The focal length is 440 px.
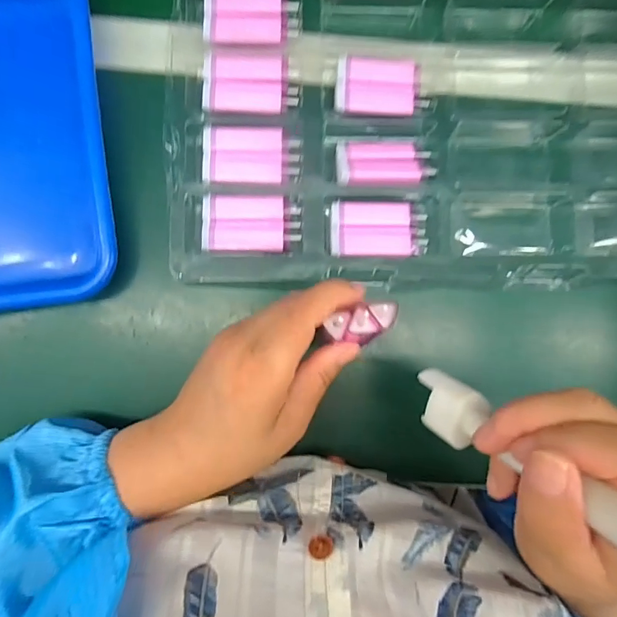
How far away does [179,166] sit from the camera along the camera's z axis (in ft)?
1.019

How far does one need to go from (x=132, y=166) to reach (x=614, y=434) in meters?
0.339

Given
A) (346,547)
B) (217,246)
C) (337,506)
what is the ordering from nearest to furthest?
(346,547), (337,506), (217,246)

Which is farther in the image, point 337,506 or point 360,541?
point 337,506

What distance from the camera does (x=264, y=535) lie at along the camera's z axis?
0.235 m

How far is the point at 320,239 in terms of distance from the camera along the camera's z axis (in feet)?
1.037

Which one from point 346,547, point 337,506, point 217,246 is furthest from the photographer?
point 217,246

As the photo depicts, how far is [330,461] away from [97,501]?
13.8cm

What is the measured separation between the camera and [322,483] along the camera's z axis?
28.0 centimetres

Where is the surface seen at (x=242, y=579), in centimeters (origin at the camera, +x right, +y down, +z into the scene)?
(-3.2, 12.8, 22.1)

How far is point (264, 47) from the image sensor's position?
32.0 cm

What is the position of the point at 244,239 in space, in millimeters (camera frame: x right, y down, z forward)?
(-46, -50, 312)

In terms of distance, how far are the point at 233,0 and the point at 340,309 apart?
25.4cm

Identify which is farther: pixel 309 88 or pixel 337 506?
pixel 309 88

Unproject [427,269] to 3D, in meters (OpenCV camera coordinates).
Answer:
(0.086, -0.029, 0.319)

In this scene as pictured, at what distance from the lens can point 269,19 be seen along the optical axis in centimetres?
32.0

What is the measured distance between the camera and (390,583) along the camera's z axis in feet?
0.736

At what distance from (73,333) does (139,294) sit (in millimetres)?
56

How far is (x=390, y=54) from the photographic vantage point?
32.3 cm

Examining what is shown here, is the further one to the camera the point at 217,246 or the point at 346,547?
the point at 217,246

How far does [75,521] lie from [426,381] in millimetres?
201

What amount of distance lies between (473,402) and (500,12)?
1.079 feet

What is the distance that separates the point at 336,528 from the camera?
244 millimetres
